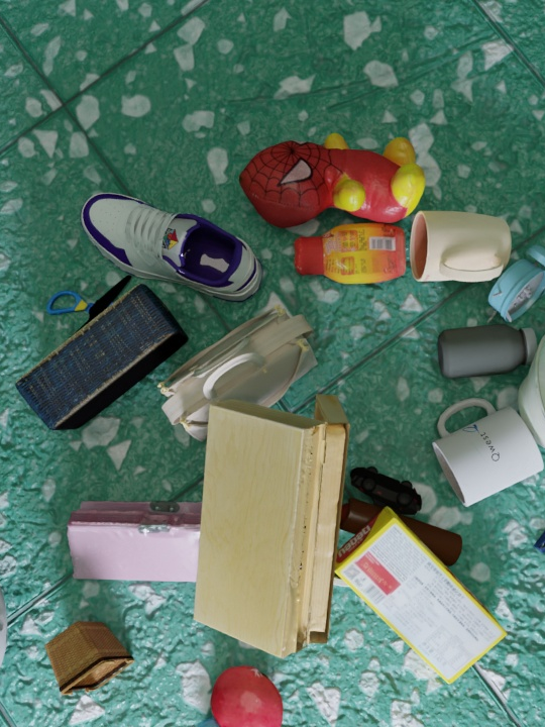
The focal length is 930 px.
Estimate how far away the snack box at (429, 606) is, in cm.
105.5
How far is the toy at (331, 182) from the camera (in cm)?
110.9
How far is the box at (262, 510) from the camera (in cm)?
99.9
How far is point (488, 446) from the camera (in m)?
1.044
